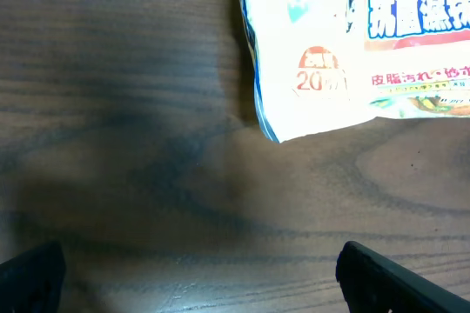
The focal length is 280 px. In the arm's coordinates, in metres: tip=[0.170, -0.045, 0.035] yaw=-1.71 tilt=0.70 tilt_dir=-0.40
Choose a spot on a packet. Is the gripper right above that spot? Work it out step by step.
Packet: pixel (359, 60)
Going straight down, the gripper lands at: (176, 244)
Gap right in the picture ≈ 0.095 m
Gap up in the picture ≈ 0.097 m
Picture right, in the arm's axes = (cos(yaw), sin(yaw)) = (cos(-1.71), sin(-1.71)) = (-0.139, -0.990)
Picture up, in the arm's axes = (-sin(yaw), cos(yaw)) = (0.990, -0.139)
Move = gap right × picture right + gap up × picture up = 0.095 × (-0.139, -0.990) + 0.097 × (0.990, -0.139) = (0.083, -0.108) m
New position = tip + move = (0.170, -0.045) + (0.083, -0.108) = (0.253, -0.153) m
Length of the move = √(0.083² + (-0.108)²) = 0.136 m
Lined up (within 0.02 m)? 0.136 ≥ 0.02, so no
